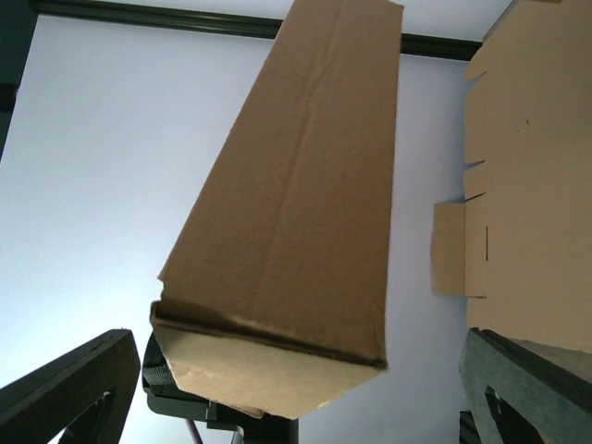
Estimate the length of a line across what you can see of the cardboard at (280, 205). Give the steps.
Physical size ≈ 4.9 cm
Opposite edges: (196, 202), (391, 211)
Size in the image = √((391 - 196)² + (211 - 202)²) = 195 px
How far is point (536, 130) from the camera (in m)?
0.509
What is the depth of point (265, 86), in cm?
11.6
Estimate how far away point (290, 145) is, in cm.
10.1
